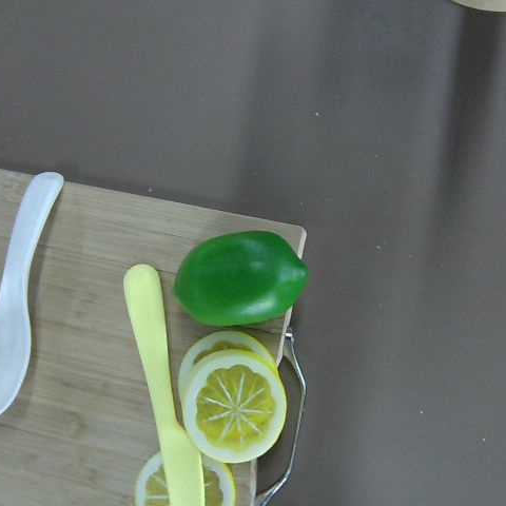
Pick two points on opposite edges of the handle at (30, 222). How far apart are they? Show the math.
Physical size ≈ 6.7 cm
Edge pixels: (11, 278), (49, 172)
Apparent size = √((49 − 11)² + (278 − 172)²) = 113 px
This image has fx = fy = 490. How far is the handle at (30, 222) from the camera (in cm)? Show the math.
Depth = focal length × physical size ÷ apparent size = 490 × 6.7 ÷ 113 = 29.1 cm
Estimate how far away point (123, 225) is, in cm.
29.5
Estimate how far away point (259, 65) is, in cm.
31.2
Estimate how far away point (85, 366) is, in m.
0.29
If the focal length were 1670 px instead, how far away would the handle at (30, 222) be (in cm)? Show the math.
Depth = focal length × physical size ÷ apparent size = 1670 × 6.7 ÷ 113 = 99.0 cm
